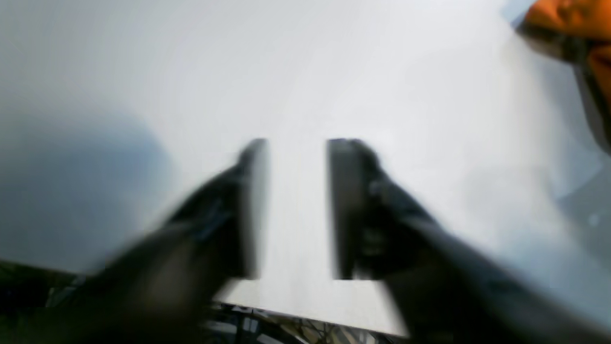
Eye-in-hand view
**Question:** Checking: how far is the surface at (400, 183) from my camera right now in cm? Digits only.
**Answer:** 20.2

**Question:** What's the depth to the surface at (57, 5) in cm? Digits only.
**Answer:** 21.4

**Question:** I'd like the distance from the camera to the surface at (58, 120). In cm, please. Digits only.
**Answer:** 19.7

**Question:** Distance from the surface at (538, 147) to the surface at (400, 183) in cm? Digits only.
**Answer:** 9.8

